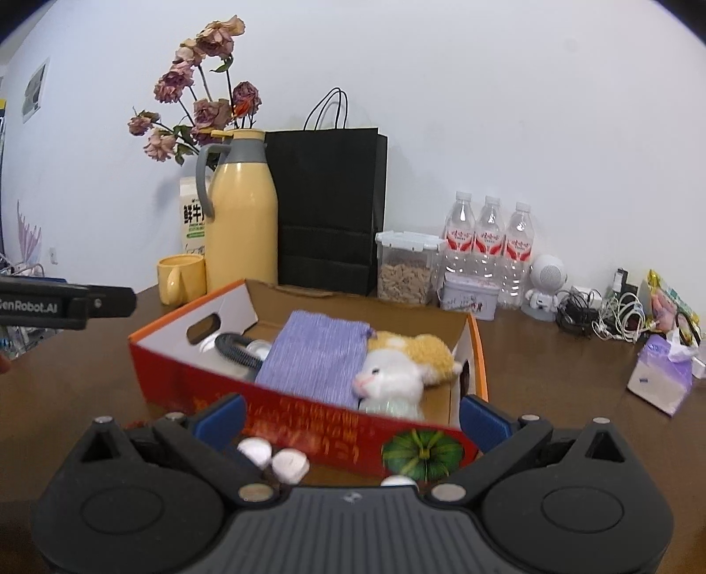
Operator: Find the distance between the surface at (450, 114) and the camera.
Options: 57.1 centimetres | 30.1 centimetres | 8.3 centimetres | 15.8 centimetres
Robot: 57.1 centimetres
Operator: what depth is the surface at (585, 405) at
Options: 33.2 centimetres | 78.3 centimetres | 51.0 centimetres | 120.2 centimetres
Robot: 33.2 centimetres
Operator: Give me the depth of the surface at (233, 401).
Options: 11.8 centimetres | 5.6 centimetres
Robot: 11.8 centimetres
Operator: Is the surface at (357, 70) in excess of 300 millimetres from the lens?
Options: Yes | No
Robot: Yes
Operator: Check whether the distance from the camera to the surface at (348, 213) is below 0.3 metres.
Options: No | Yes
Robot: No
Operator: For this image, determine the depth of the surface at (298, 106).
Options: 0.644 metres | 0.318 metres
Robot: 0.644 metres
